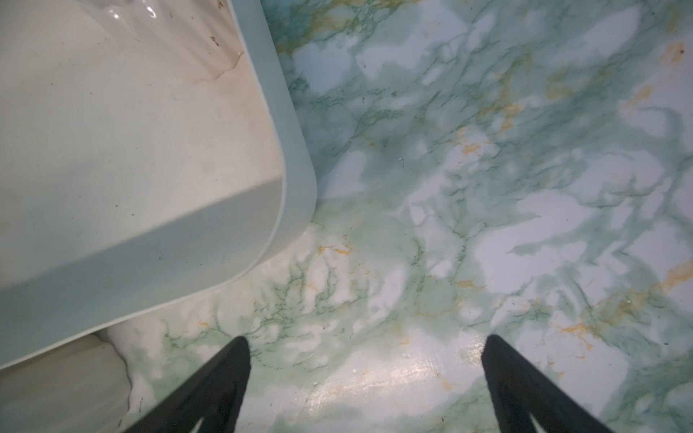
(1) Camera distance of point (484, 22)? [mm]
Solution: 184mm
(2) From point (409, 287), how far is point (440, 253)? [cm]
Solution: 3.4cm
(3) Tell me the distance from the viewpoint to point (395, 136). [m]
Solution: 0.188m
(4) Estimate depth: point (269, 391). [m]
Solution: 0.195m
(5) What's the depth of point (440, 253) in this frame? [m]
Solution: 0.183m
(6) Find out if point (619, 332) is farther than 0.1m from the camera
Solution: yes
